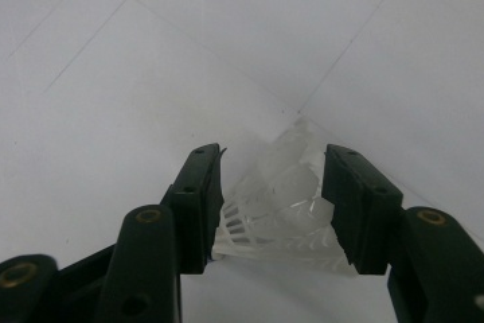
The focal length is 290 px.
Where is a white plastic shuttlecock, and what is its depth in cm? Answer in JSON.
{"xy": [276, 213], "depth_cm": 13.2}
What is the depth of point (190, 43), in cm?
16.1
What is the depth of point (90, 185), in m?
0.15
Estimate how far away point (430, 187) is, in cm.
14.6
